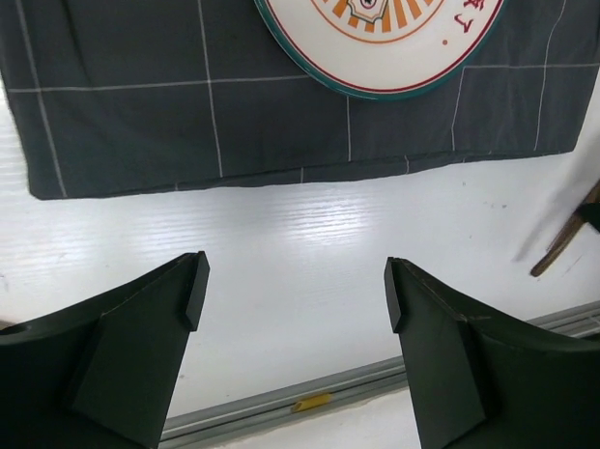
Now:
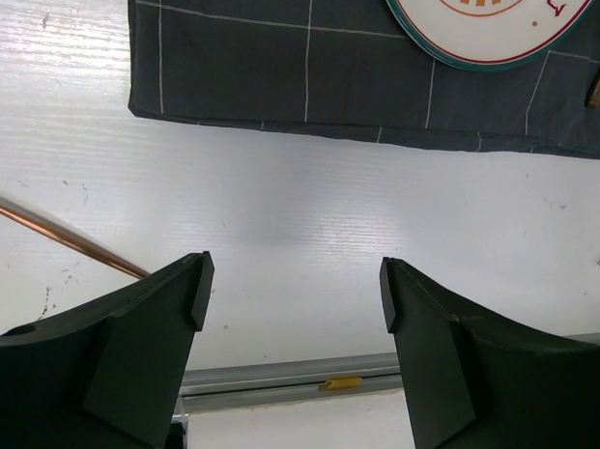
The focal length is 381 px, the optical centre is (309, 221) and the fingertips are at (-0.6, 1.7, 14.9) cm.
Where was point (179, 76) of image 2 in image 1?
[76, 157]
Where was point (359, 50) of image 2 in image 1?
[266, 97]
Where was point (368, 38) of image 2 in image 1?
[272, 84]
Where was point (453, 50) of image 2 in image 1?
[363, 83]
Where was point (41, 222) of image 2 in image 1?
out of view
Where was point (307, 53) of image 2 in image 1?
[212, 108]
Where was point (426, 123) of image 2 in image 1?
[349, 156]
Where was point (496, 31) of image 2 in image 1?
[406, 55]
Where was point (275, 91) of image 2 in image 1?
[184, 152]
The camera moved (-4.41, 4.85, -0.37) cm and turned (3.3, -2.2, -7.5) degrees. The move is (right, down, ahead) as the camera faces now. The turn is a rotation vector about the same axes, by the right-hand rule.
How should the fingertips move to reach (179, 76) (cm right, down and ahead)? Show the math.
In image 1: (76, 157)
Lens distortion: small
Corrected for the turn = (76, 157) rotated by (-3.3, 2.2, 7.5) degrees = (106, 153)
Parallax in y = 153 - 76 = 77 px
Pixels from centre = 153 - 221 = -68 px
Depth = (focal length * move down - pixels from centre * move ahead) / parallax = (381 * 4.85 - (-68) * (-0.37)) / 77 = (1847.85 - 25.16) / 77 = 1822.69 / 77 = 23.7 cm
Right of the camera = (x - centre x) * depth / focal length = (179 - 309) * 23.7 / 381 = -8.1 cm
Down from the camera = (y - centre y) * depth / focal length = (76 - 221) * 23.7 / 381 = -9.0 cm
From the fingertips = (right, down, depth) - fingertips = (-8.1, -9.0, 23.7) - (-0.6, 1.7, 14.9) = (-7.5, -10.7, 8.8) cm
Between the fingers? no
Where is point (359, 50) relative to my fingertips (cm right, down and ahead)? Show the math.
In image 1: (266, 97)
Lens distortion: small
Corrected for the turn = (266, 97) rotated by (-3.3, 2.2, 7.5) degrees = (296, 118)
Parallax in y = 118 - 50 = 68 px
Pixels from centre = 118 - 221 = -103 px
Depth = (focal length * move down - pixels from centre * move ahead) / parallax = (381 * 4.85 - (-103) * (-0.37)) / 68 = (1847.85 - 38.11) / 68 = 1809.74 / 68 = 26.6 cm
Right of the camera ~ 3.6 cm
Down from the camera ~ -12.1 cm
From the fingertips = (right, down, depth) - fingertips = (3.6, -12.1, 26.6) - (-0.6, 1.7, 14.9) = (4.2, -13.8, 11.7) cm
Between the fingers? no
